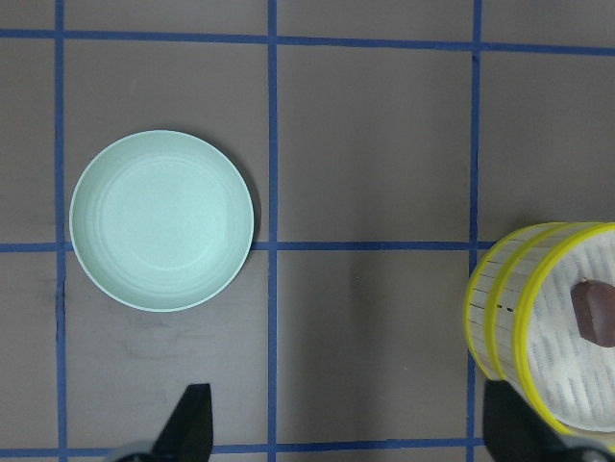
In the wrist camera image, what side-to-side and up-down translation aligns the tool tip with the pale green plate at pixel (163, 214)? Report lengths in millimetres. Left 182mm and up 41mm.
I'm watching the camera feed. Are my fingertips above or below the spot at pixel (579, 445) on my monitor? Above.
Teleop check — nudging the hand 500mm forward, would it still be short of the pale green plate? No.
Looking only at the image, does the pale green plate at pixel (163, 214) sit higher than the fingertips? Yes.
